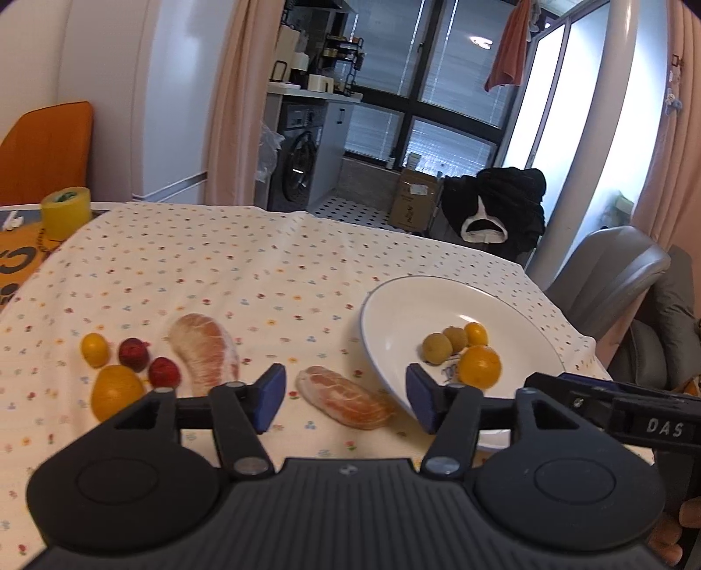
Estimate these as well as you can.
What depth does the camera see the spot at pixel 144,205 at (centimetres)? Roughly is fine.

42 centimetres

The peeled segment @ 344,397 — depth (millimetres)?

211 millimetres

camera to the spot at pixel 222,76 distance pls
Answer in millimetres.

861 millimetres

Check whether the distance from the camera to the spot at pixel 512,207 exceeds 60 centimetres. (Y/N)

Y

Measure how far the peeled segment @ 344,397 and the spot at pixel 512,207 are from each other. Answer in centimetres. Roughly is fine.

112 centimetres

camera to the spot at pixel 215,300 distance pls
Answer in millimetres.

286 millimetres

